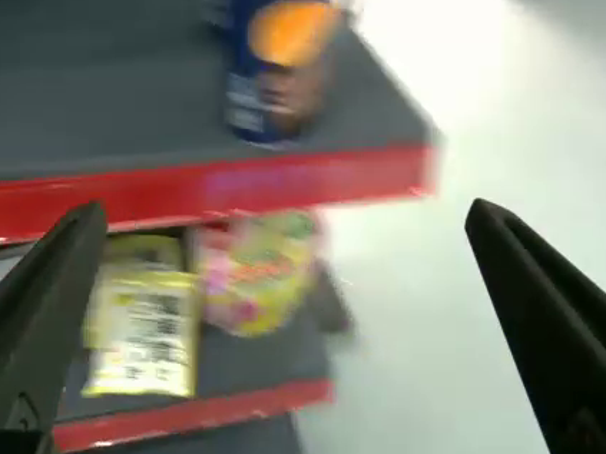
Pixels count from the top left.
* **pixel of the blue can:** (278, 53)
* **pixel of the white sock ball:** No white sock ball visible
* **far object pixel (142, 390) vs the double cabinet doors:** Not in this picture
